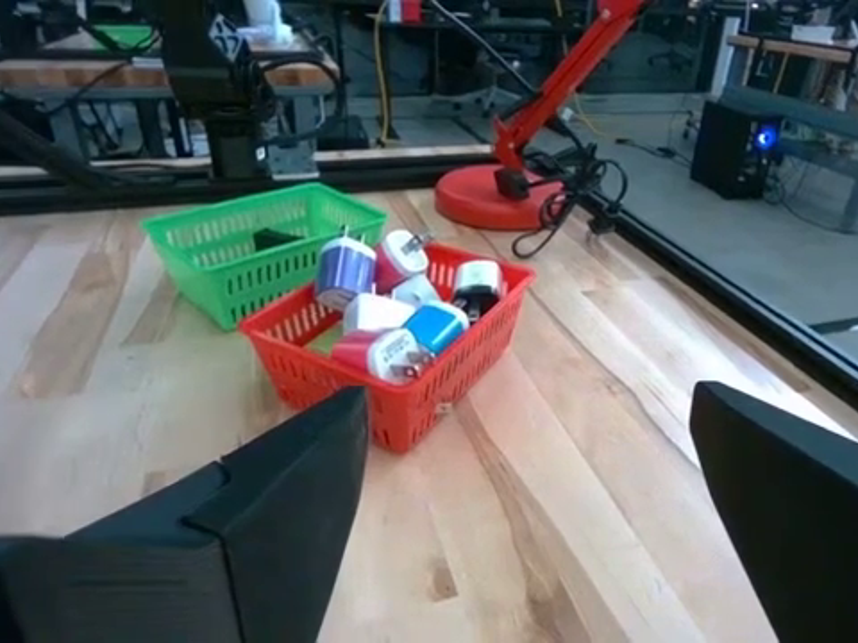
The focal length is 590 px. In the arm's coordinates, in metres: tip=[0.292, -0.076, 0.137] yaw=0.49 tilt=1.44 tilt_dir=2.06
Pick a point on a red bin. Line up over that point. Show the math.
Red bin: pixel (390, 349)
Going straight down, the gripper lands: below the image
Error right in the image: about -0.060 m
Error up in the image: about 0.155 m
Image right, in the arm's axes = (cos(yaw), sin(yaw)) = (cos(0.49), sin(0.49)) = (0.882, 0.471)
Image up, in the arm's axes = (-sin(yaw), cos(yaw)) = (-0.471, 0.882)
Move = error right * image right + error up * image up = -0.060 * (0.882, 0.471) + 0.155 * (-0.471, 0.882) = (-0.126, 0.108) m
New position = tip + move = (0.292, -0.076) + (-0.126, 0.108) = (0.166, 0.032) m
Distance to move = sqrt((-0.126)^2 + 0.108^2) = 0.166 m
Already lined up (within 0.02 m)? 0.166 >= 0.02, so no
